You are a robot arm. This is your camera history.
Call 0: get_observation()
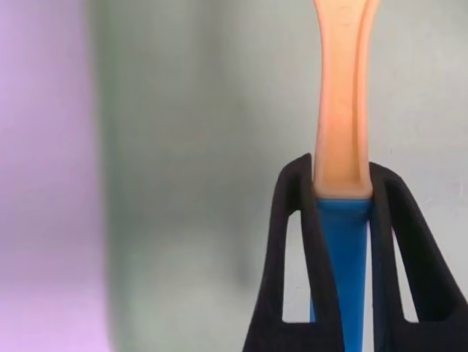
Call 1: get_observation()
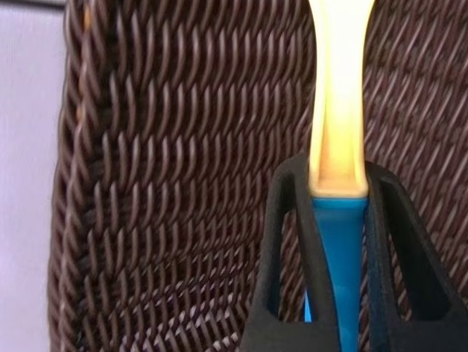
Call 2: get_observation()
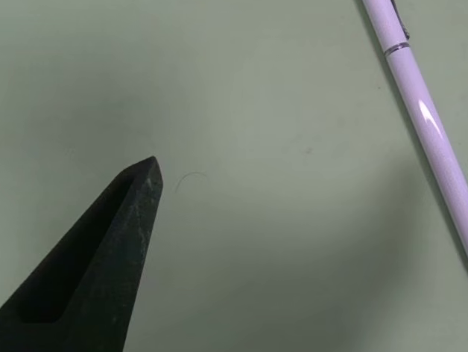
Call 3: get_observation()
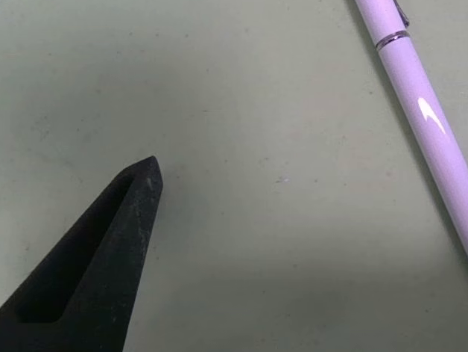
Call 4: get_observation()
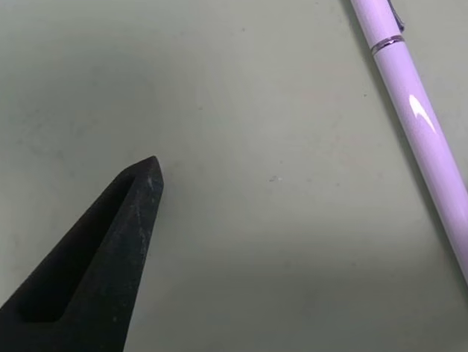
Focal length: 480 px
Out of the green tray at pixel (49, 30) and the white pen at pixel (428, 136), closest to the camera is the white pen.
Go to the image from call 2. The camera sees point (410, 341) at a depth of 16 centimeters.
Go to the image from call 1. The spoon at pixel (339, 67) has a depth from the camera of 12 centimeters.
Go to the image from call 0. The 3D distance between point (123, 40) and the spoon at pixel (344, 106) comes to 11 centimeters.
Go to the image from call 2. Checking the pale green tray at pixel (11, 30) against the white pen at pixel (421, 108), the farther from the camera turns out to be the pale green tray.
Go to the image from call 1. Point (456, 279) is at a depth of 18 centimeters.
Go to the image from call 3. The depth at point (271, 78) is 13 centimeters.
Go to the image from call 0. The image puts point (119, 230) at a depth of 21 centimeters.
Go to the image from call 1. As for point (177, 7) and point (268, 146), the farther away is point (268, 146).
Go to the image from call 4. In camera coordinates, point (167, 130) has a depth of 14 centimeters.
